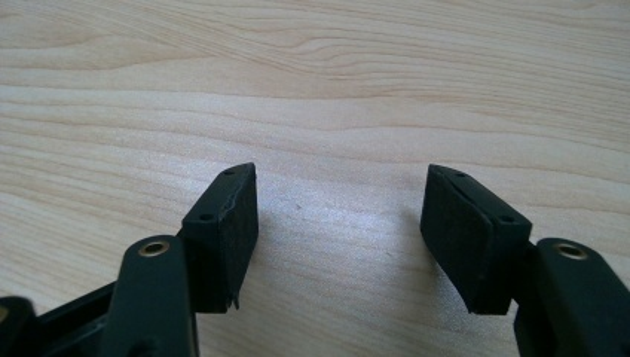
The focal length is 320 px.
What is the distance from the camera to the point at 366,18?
16.1 centimetres

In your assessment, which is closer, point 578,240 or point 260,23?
point 578,240

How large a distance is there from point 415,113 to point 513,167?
0.136ft

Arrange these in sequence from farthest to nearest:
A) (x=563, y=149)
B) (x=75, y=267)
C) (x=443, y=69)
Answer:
(x=443, y=69)
(x=563, y=149)
(x=75, y=267)

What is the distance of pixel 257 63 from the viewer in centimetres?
14.5

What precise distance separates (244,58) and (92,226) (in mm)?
91

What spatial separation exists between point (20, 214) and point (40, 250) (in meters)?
0.017

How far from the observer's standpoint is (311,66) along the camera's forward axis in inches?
5.69

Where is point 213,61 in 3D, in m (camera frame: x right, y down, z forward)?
(-0.046, -0.053, 0.146)

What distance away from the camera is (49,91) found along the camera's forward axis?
0.447ft

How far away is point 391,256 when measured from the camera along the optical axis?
10.2 centimetres

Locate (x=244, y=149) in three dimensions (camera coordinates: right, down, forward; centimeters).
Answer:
(-2.6, -1.1, 12.2)

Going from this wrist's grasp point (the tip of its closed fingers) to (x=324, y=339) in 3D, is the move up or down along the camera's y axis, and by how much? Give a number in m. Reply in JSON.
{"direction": "down", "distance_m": 0.039}

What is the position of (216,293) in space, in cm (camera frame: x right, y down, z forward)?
(-2.1, 2.4, 6.8)

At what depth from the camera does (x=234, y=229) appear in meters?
0.071

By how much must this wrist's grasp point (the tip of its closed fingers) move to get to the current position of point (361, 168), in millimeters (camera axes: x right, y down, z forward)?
(8, -10, 6)

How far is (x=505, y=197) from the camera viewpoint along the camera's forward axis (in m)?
0.113

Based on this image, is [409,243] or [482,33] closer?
[409,243]

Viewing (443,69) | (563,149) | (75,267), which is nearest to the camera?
(75,267)

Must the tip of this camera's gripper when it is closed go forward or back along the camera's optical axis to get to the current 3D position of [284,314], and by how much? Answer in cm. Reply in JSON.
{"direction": "back", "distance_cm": 1.9}

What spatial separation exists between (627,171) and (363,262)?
0.346 feet

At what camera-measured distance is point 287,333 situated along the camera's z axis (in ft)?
0.299

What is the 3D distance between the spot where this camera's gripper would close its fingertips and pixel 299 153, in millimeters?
23

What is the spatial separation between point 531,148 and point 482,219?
7.7cm

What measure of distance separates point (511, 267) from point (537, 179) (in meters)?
0.067

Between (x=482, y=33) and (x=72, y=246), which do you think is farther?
(x=482, y=33)

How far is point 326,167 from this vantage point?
118 mm
